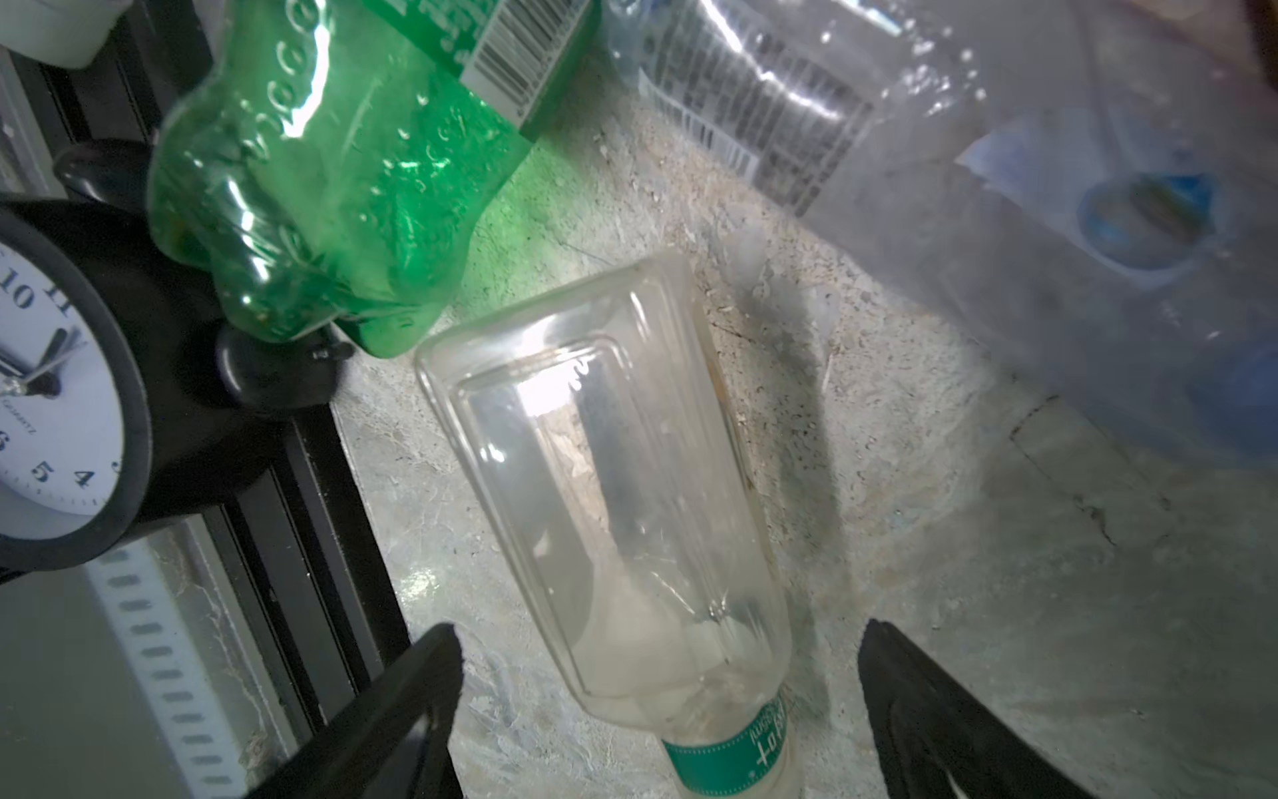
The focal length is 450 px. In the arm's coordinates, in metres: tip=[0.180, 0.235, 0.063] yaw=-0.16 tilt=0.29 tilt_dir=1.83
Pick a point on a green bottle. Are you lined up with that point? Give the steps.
Green bottle: pixel (339, 151)
Going straight down, the gripper lands at: (672, 519)
Gap right in the image ≈ -0.063 m
Gap up in the image ≈ 0.094 m
Image right, in the arm's axes = (cos(yaw), sin(yaw)) = (cos(-0.16), sin(-0.16)) = (0.987, -0.159)
Image up, in the arm's axes = (-sin(yaw), cos(yaw)) = (0.159, 0.987)
Move = gap right × image right + gap up × image up = -0.063 × (0.987, -0.159) + 0.094 × (0.159, 0.987) = (-0.047, 0.103) m
Target = tip + move = (0.180, 0.235) + (-0.047, 0.103) = (0.133, 0.338) m
Length of the move = √((-0.047)² + 0.103²) = 0.113 m
Lined up (within 0.02 m)? 0.113 ≥ 0.02, so no
